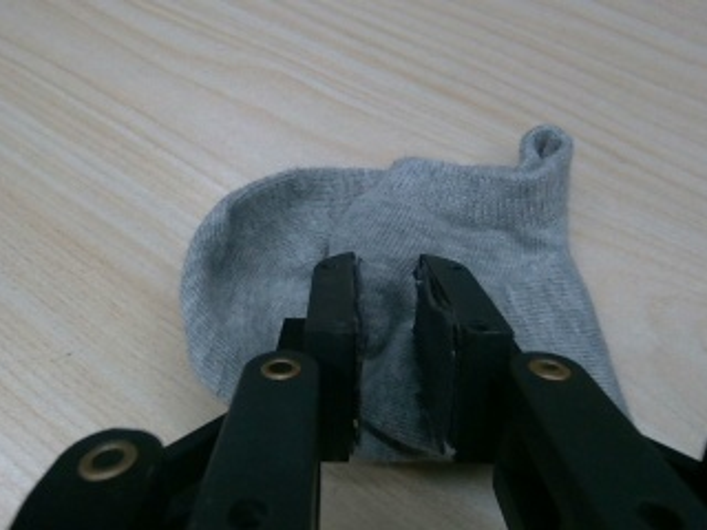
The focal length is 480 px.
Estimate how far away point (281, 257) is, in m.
0.098
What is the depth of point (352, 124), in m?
0.151
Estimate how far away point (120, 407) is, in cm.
11.2
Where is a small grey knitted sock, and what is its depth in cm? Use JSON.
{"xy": [473, 215], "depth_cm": 10.0}
